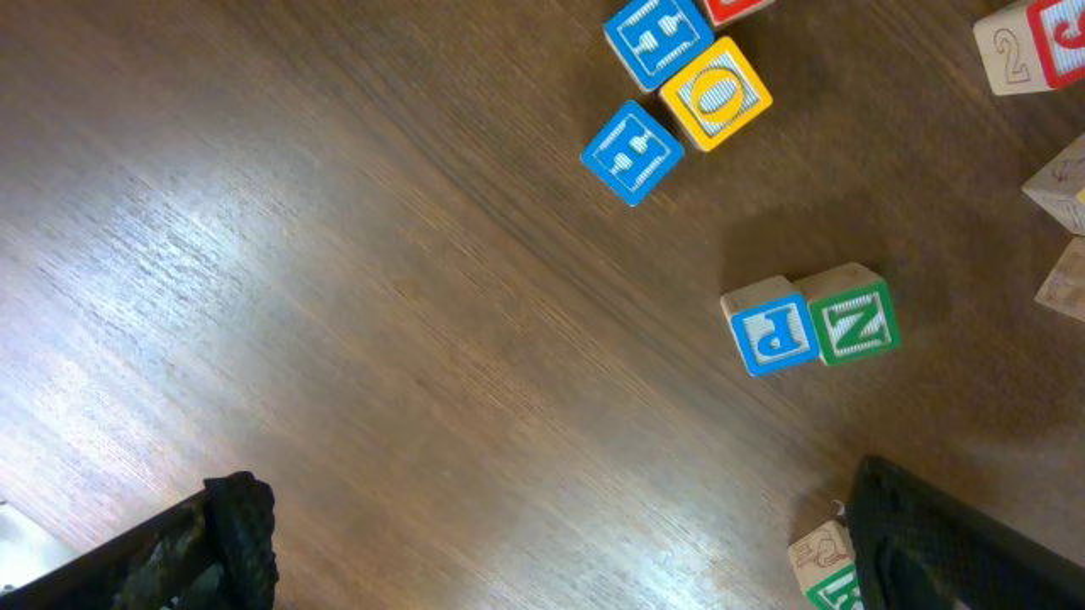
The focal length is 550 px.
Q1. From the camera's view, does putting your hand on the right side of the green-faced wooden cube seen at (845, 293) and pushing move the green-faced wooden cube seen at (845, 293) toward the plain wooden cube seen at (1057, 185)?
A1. no

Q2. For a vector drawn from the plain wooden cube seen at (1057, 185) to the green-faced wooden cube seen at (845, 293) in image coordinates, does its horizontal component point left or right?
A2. left

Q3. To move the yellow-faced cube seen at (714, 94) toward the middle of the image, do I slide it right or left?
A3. left

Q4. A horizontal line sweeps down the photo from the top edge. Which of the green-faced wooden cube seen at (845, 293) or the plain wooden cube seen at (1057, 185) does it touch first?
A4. the plain wooden cube

